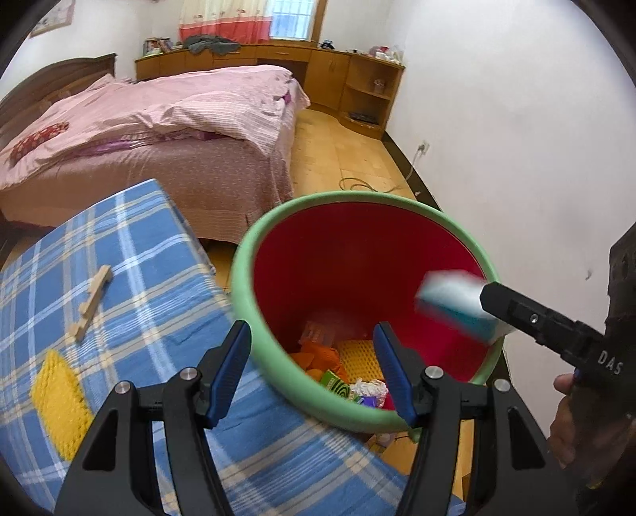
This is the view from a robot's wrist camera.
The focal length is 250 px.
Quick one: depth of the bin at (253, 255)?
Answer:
180 mm.
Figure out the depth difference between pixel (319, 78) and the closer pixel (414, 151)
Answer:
653 mm.
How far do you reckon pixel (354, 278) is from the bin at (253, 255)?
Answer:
191 mm.
